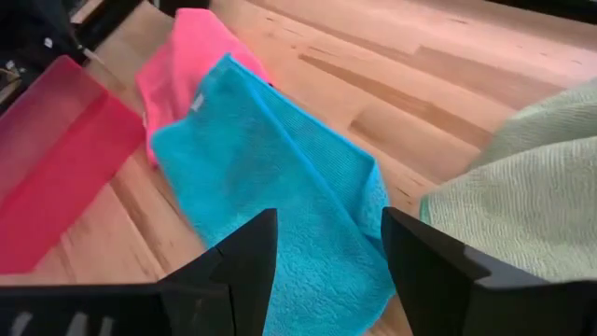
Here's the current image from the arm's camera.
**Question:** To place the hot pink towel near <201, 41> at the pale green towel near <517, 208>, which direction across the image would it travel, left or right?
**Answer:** Right.

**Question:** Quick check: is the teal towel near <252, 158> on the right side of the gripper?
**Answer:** No.

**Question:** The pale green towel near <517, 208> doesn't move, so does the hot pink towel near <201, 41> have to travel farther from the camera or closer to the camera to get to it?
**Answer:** Closer.

